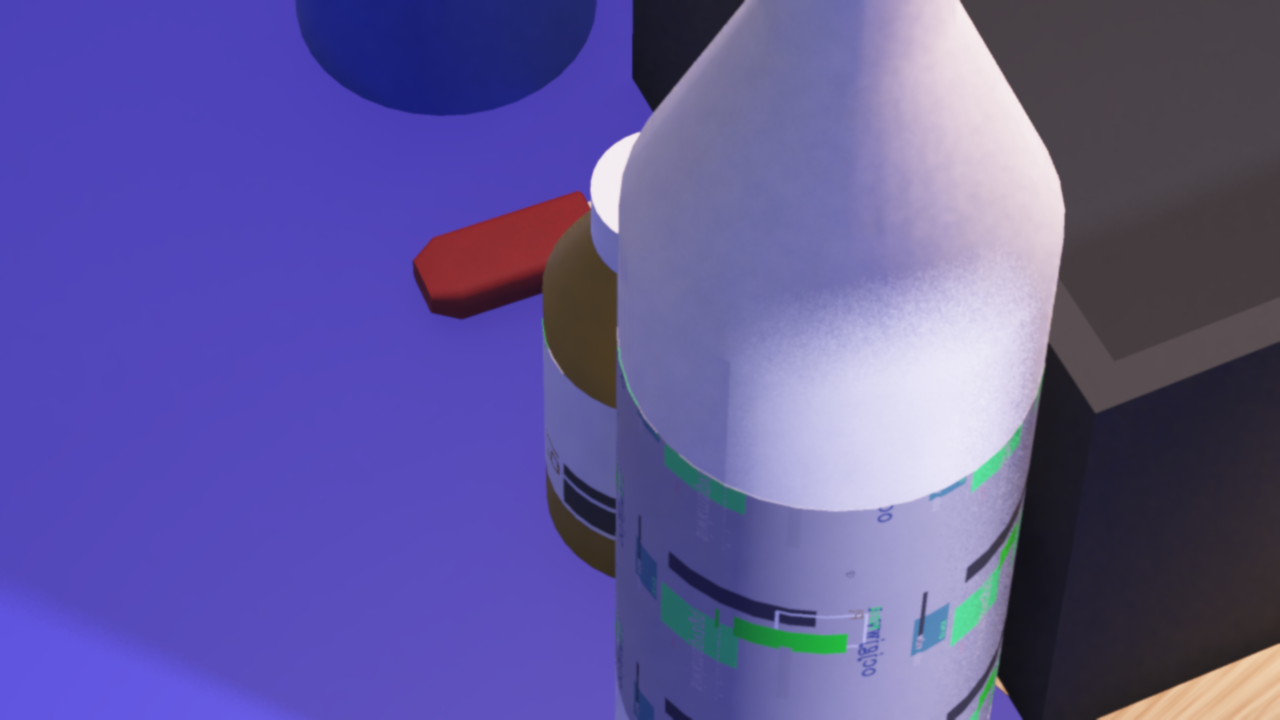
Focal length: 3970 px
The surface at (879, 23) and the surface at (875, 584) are 13 cm apart.
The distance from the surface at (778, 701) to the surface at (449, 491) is 15 cm.
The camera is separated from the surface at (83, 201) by 91 cm.
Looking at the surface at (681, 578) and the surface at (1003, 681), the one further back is the surface at (1003, 681).
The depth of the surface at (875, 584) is 70 cm.
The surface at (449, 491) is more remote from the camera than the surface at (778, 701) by 13 cm.
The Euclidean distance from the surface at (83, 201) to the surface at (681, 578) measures 25 cm.
